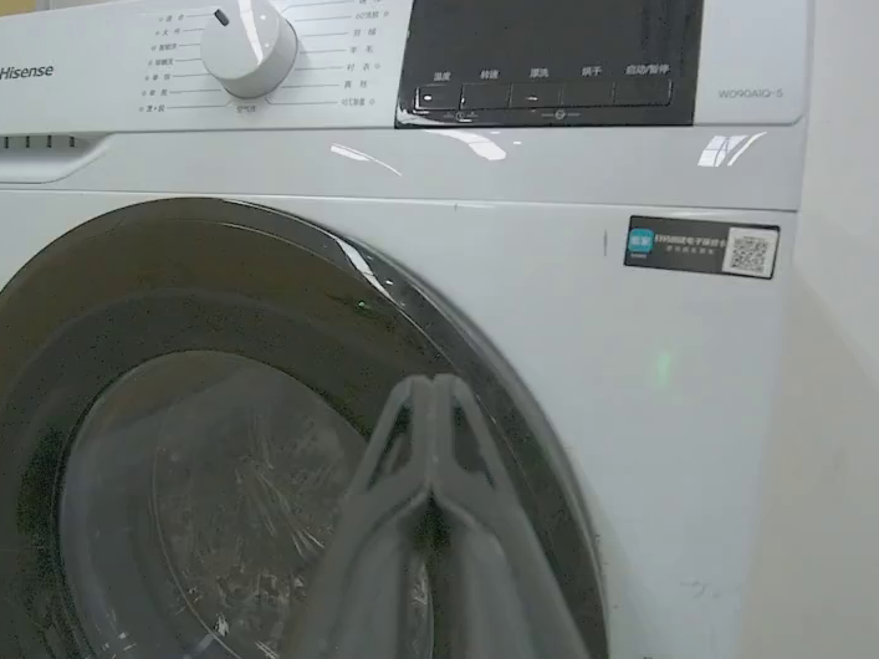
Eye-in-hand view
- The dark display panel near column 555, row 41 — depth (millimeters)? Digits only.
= 310
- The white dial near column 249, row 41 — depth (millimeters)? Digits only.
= 347
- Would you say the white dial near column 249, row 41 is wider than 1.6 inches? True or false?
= True
